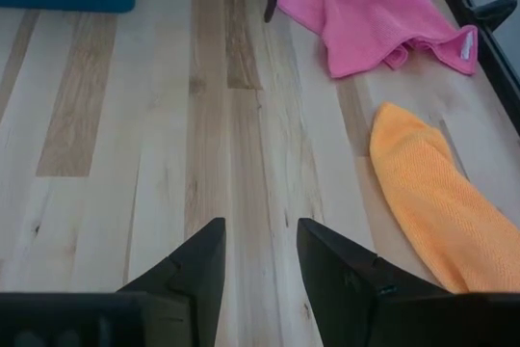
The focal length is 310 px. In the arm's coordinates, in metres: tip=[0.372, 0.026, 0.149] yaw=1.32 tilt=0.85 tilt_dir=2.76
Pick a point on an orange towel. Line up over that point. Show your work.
Orange towel: pixel (444, 212)
Going straight down, the gripper lands at: (216, 291)
Gap right in the picture ≈ 0.197 m
Gap up in the picture ≈ 0.063 m
Picture right, in the arm's axes = (cos(yaw), sin(yaw)) = (cos(1.32), sin(1.32)) = (0.248, 0.969)
Picture up, in the arm's axes = (-sin(yaw), cos(yaw)) = (-0.969, 0.248)
Move = gap right · picture right + gap up · picture up = 0.197 · (0.248, 0.969) + 0.063 · (-0.969, 0.248) = (-0.012, 0.207) m
New position = tip + move = (0.372, 0.026) + (-0.012, 0.207) = (0.360, 0.233) m
Length of the move = √((-0.012)² + 0.207²) = 0.207 m
Lined up to begin with (within 0.02 m)? 0.207 ≥ 0.02, so no
